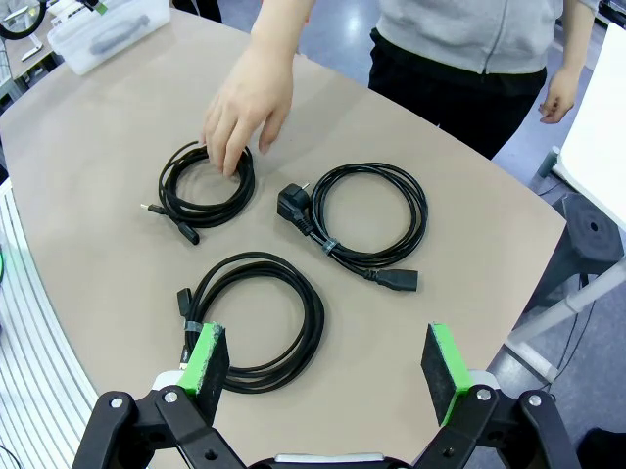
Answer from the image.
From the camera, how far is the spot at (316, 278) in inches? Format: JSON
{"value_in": 16.0}

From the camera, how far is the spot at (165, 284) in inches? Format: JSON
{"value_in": 16.3}

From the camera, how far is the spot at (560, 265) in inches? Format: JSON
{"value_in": 38.2}

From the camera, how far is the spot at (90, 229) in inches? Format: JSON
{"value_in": 18.2}

